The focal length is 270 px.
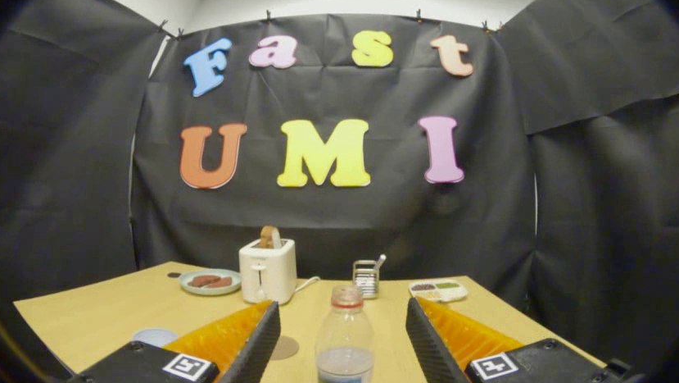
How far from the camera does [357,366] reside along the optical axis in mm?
211

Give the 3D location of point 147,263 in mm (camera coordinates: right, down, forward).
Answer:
(-953, 401, 1030)

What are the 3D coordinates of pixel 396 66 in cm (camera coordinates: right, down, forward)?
(25.8, -65.4, 107.8)

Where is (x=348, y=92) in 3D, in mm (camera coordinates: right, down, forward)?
(37, -480, 1063)

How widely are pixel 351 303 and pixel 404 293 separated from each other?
0.519 m

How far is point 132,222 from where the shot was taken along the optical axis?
104.9 centimetres

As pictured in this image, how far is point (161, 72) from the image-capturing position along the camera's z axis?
116.4 centimetres

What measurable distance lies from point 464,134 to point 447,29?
745 mm

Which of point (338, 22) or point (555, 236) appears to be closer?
point (555, 236)

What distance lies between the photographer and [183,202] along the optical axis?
1032 mm

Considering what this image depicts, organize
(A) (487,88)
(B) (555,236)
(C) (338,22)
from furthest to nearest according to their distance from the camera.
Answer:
(C) (338,22) > (A) (487,88) > (B) (555,236)

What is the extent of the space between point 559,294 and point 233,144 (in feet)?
4.943

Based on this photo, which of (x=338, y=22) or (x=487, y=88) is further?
(x=338, y=22)

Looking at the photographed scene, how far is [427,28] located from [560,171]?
1.037 m

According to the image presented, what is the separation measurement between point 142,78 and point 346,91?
3.906ft

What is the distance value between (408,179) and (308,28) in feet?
3.375

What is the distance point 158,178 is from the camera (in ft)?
3.468

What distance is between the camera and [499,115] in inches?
39.21

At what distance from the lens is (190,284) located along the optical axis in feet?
2.263

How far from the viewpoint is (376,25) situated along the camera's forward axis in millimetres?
1131

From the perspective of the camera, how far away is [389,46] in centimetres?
109.3

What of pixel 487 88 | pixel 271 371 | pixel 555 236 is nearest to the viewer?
pixel 271 371
